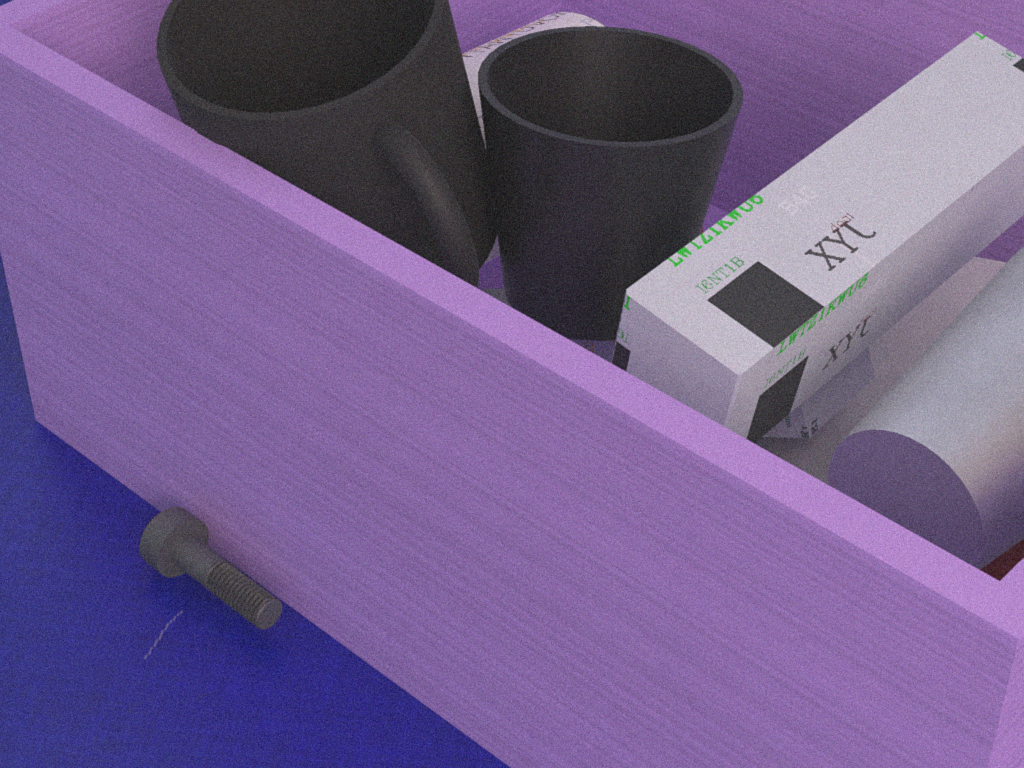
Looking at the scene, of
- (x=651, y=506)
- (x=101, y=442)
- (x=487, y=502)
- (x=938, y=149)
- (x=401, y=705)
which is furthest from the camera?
(x=101, y=442)

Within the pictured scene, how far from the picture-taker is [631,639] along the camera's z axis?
1.727ft

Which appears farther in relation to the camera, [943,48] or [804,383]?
[943,48]

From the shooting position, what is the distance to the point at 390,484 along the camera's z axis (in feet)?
1.891

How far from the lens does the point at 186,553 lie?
660 mm

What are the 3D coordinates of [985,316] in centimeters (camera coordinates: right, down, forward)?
(12.8, -1.8, 51.9)

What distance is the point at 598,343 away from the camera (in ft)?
2.086

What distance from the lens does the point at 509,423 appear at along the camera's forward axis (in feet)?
1.697

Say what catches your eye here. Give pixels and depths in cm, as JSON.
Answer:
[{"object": "cup", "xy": [598, 190], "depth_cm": 57.5}, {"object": "mug", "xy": [352, 130], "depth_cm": 56.3}]

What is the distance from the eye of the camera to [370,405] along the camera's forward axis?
0.563 meters

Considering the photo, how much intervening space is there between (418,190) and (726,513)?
14.5 centimetres

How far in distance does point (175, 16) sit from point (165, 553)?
18.5 centimetres

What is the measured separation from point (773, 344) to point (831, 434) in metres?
0.118

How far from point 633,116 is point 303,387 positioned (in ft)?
0.484

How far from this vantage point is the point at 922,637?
0.443 meters

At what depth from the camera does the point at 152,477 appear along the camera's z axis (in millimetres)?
690

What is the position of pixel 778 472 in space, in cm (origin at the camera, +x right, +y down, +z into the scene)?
(6.4, 2.1, 46.3)

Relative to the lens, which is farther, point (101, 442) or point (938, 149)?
point (101, 442)
